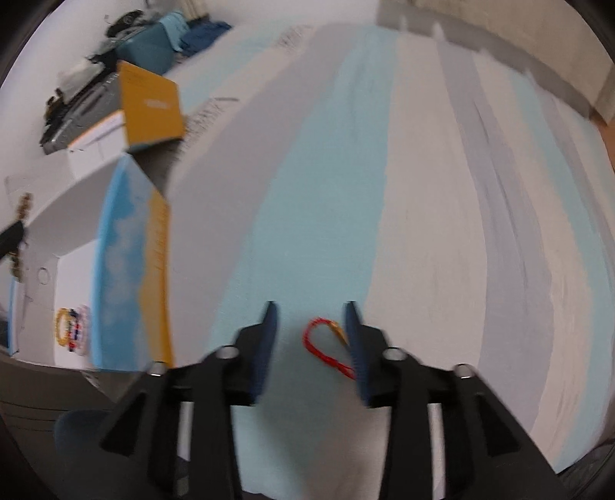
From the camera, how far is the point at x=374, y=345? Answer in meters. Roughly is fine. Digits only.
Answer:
0.09
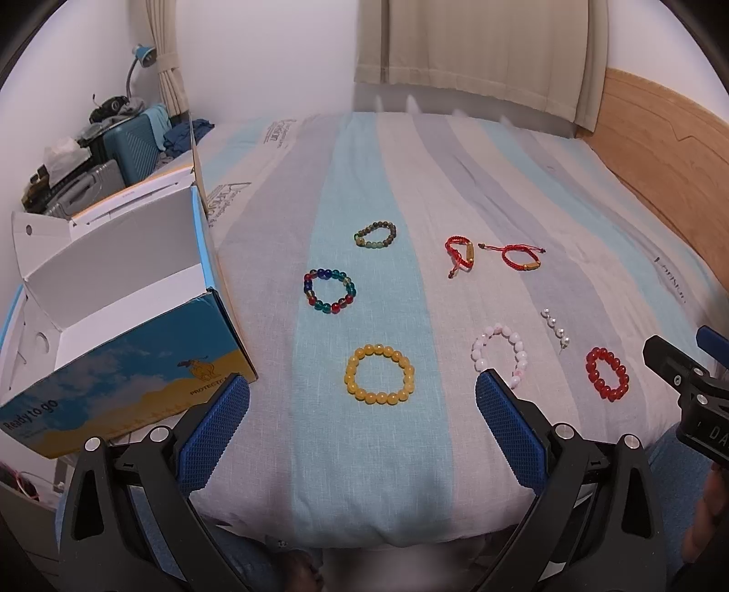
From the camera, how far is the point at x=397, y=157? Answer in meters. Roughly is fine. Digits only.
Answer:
0.69
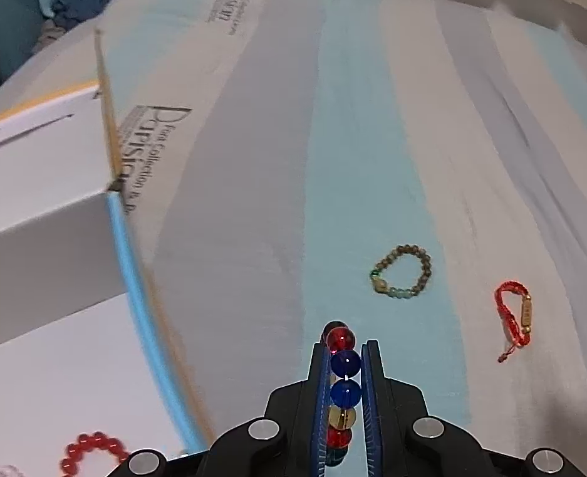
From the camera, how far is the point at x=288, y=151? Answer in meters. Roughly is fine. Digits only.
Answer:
0.48
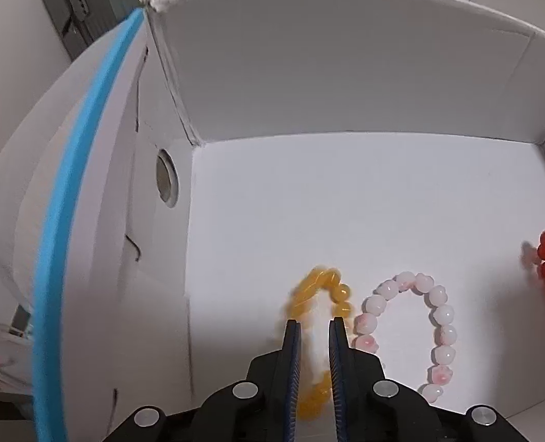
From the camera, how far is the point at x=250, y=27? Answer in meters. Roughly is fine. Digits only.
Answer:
0.15
